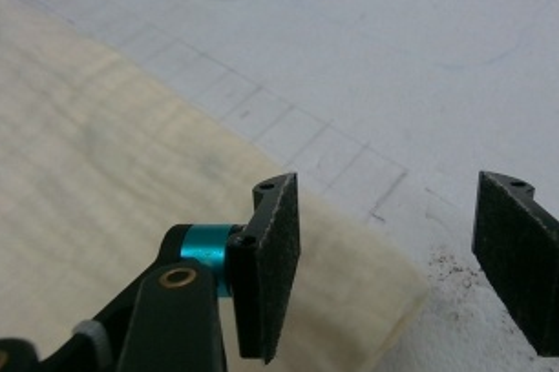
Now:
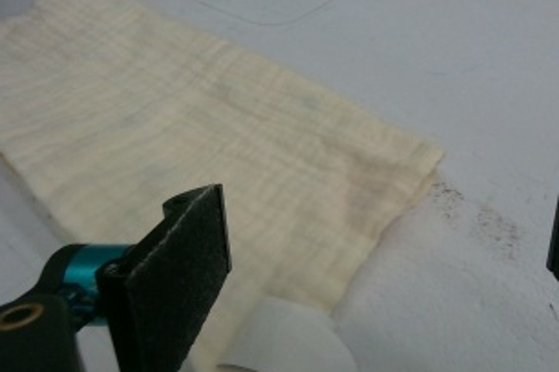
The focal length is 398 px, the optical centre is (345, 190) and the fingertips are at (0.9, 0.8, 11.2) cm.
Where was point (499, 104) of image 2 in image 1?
[539, 115]
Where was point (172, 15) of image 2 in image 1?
out of view
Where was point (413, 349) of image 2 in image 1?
out of view
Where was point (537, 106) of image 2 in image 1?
out of view
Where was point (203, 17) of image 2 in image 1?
out of view
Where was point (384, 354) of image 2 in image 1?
out of view
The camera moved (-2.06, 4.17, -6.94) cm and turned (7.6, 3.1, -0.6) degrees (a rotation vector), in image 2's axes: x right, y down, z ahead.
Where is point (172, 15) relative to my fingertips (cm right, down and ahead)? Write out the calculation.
Match in image 1: out of view, so can't triangulate
Depth ≈ 29.5 cm
Right of the camera ≈ -13.0 cm
Down from the camera ≈ -13.1 cm
Offset = (right, down, depth) − fingertips = (-13.0, -13.1, 29.5) − (0.9, 0.8, 11.2) = (-13.9, -13.9, 18.3) cm
Would the fingertips close on that exact spot? no
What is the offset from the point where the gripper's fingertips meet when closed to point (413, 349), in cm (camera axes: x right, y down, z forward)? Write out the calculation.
Match in image 1: out of view, so can't triangulate
Depth ≈ 14.7 cm
Right of the camera = (x − centre x) × depth / focal length = (413 − 345) × 14.7 / 398 = 2.5 cm
Down from the camera = (y − centre y) × depth / focal length = (349 − 190) × 14.7 / 398 = 5.9 cm
Offset = (right, down, depth) − fingertips = (2.5, 5.9, 14.7) − (0.9, 0.8, 11.2) = (1.6, 5.1, 3.5) cm
Would the fingertips close on that exact spot? no
